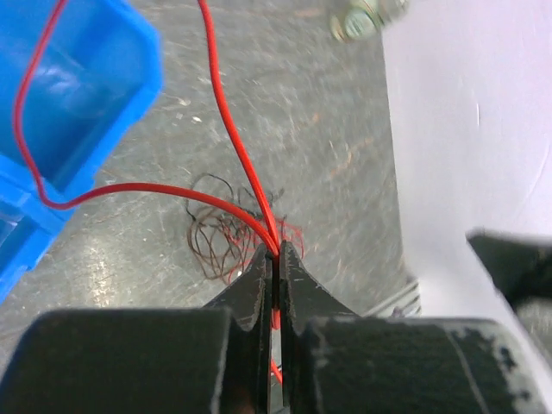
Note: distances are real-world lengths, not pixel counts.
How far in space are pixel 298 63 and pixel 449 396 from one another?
573 mm

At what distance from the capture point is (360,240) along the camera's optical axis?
0.65m

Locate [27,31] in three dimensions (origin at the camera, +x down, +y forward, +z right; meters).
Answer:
(-0.151, 0.286, -0.217)

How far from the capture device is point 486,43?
2.129 ft

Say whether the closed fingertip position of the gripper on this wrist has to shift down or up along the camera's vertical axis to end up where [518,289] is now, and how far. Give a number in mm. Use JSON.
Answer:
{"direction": "down", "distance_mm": 51}

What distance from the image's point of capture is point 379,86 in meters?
0.73

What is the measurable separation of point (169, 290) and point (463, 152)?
2.091ft

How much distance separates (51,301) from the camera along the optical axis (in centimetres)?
29.7

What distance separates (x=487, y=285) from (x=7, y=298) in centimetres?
79.1

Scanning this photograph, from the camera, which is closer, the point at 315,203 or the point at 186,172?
the point at 186,172

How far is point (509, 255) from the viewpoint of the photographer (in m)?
0.28

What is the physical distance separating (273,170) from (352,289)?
28.1 centimetres

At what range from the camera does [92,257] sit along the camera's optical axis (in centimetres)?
32.2

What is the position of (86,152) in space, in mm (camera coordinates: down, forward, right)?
(-48, 290, -168)

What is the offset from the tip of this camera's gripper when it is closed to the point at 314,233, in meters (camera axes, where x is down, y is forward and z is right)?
(0.022, 0.406, 0.056)

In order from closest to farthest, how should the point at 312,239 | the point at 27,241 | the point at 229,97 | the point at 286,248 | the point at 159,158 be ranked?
the point at 286,248 < the point at 27,241 < the point at 159,158 < the point at 229,97 < the point at 312,239

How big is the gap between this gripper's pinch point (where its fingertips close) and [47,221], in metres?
0.19

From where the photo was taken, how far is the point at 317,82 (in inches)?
22.70

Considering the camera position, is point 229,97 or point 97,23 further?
point 229,97

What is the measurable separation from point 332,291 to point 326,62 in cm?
40.2

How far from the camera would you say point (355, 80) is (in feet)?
2.17

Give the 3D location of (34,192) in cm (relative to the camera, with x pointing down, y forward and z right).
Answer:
(-0.9, 20.6, -15.2)

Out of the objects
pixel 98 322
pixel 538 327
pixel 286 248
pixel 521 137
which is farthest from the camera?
pixel 521 137

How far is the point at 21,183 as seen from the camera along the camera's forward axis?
19.8cm

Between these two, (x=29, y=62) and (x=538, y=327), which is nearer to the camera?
(x=538, y=327)

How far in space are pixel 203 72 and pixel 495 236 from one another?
1.188ft

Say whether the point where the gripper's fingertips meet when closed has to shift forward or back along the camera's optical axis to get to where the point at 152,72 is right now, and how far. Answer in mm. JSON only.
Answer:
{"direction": "forward", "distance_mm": 139}
